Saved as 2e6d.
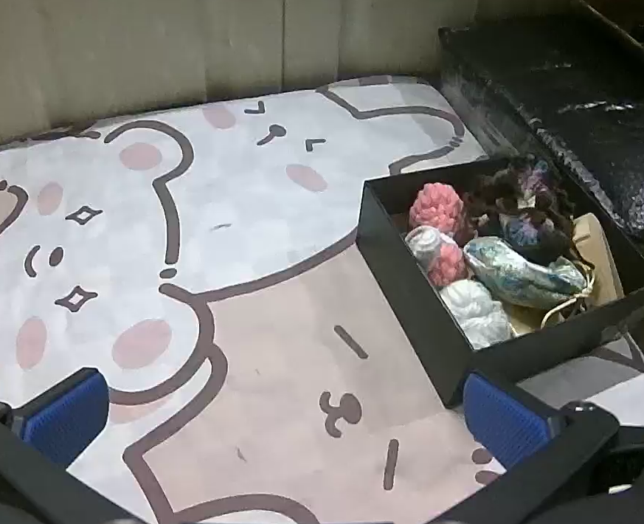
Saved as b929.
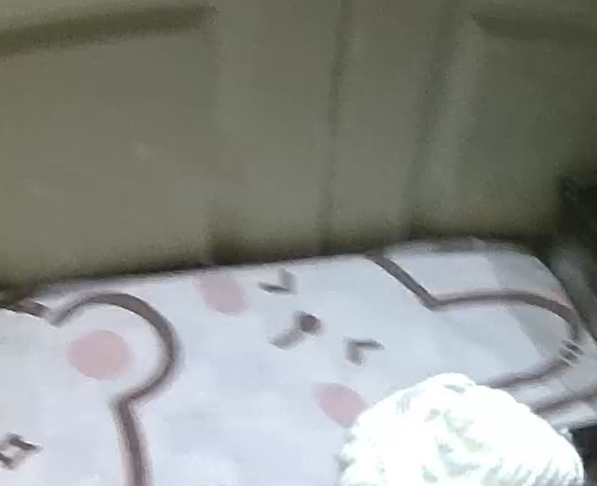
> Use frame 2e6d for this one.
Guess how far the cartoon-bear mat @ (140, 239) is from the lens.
Roughly 47.3 cm.
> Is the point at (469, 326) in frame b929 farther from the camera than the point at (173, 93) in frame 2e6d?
No.
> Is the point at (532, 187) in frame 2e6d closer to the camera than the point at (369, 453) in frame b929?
No.
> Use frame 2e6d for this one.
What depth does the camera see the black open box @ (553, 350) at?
Roughly 37.8 cm.
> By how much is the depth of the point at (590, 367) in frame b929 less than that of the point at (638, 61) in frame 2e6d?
12.5 cm.
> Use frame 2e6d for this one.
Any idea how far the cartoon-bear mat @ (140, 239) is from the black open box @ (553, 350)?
Roughly 35.5 cm.
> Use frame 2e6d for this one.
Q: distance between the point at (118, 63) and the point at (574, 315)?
Roughly 50.7 cm.
